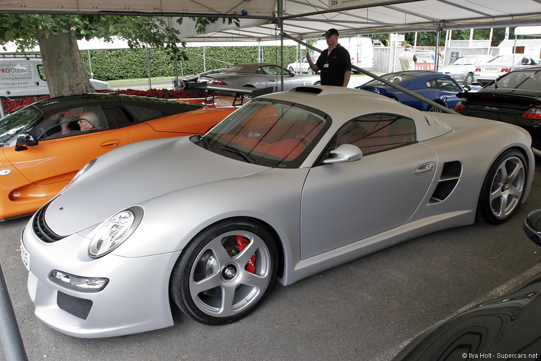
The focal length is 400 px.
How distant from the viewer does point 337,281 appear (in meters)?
2.88

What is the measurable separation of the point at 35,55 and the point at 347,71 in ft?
41.1

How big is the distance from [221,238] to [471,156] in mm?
2283

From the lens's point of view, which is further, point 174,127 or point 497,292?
point 174,127

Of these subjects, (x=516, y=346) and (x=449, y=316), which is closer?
(x=516, y=346)

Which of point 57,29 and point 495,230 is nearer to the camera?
point 495,230

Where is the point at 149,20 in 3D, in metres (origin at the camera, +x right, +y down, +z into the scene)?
(-2.91, -3.86, 9.61)

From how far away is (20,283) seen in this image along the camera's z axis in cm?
292

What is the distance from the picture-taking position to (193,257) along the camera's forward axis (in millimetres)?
2160

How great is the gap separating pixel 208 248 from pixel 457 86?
930 cm

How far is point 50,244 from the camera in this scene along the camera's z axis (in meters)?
2.21

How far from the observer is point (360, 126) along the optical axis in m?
2.93

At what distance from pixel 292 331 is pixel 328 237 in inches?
25.6

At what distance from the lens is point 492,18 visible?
334 inches

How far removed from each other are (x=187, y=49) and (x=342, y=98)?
66.9 feet

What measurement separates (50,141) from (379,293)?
11.1ft

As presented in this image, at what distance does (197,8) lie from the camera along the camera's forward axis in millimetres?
5934

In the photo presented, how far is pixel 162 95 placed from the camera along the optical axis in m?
9.78

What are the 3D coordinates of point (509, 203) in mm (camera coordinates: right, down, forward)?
(2254, 219, 3756)

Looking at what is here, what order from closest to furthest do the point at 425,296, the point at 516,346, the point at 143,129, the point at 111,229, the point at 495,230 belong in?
1. the point at 516,346
2. the point at 111,229
3. the point at 425,296
4. the point at 495,230
5. the point at 143,129

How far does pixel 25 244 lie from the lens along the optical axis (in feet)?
7.74

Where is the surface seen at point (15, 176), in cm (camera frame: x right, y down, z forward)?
(-239, -3, 373)

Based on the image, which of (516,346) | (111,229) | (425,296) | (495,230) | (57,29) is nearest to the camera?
(516,346)
